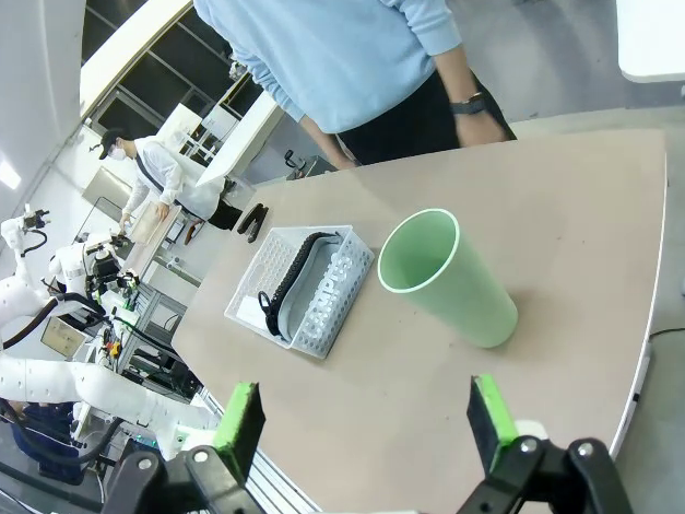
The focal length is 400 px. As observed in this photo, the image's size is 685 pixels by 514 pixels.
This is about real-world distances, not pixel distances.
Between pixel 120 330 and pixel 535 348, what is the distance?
2381mm

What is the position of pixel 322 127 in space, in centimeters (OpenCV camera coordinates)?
(-4.3, -28.2, 83.3)

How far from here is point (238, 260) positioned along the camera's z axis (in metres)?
1.06

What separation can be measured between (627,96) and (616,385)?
1.72 m

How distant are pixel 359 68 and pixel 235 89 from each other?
5.49m

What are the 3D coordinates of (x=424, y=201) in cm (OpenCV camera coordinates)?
(13.2, -8.9, 62.5)

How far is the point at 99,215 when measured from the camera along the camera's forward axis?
4971 millimetres

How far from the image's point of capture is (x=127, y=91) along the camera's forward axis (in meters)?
4.79

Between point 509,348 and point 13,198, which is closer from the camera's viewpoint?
point 509,348

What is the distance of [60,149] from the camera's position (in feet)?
14.47

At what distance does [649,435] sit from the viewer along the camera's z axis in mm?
767

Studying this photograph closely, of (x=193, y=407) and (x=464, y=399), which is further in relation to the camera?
(x=193, y=407)

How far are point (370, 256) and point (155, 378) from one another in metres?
2.52

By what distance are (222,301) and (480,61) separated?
7.746 ft

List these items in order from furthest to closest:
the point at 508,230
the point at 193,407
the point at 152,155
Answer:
1. the point at 152,155
2. the point at 193,407
3. the point at 508,230

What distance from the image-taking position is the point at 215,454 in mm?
107

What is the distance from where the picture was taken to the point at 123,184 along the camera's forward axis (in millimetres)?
5140

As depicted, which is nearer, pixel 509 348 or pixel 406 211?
pixel 509 348

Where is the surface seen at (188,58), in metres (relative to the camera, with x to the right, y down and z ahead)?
(-2.345, -3.020, 5.209)

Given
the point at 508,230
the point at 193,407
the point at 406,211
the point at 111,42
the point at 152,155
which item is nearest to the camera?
the point at 508,230

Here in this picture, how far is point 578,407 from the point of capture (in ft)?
1.00

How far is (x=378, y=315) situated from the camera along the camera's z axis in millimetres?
565

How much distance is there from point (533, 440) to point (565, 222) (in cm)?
38.9
